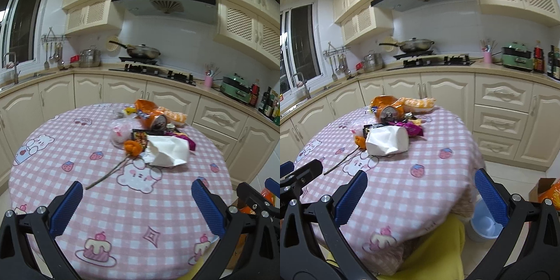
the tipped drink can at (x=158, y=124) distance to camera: 0.33 m
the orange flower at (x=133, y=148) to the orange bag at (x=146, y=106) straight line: 0.16 m
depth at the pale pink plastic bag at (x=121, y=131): 0.30 m
